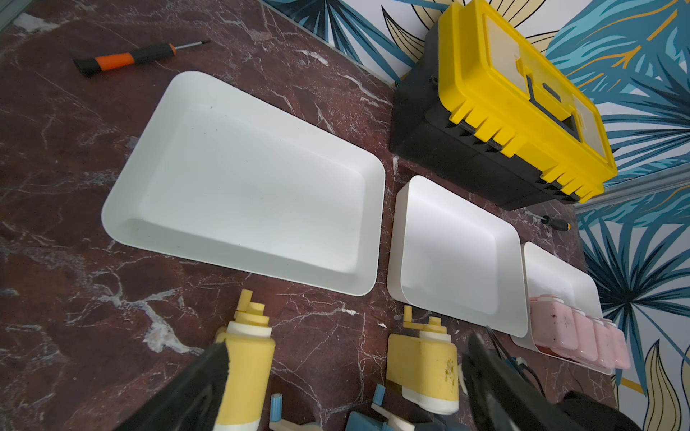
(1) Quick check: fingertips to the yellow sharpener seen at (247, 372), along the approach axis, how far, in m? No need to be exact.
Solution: 0.05 metres
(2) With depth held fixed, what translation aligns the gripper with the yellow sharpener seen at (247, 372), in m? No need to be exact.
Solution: Left by 0.07 metres, down by 0.09 metres
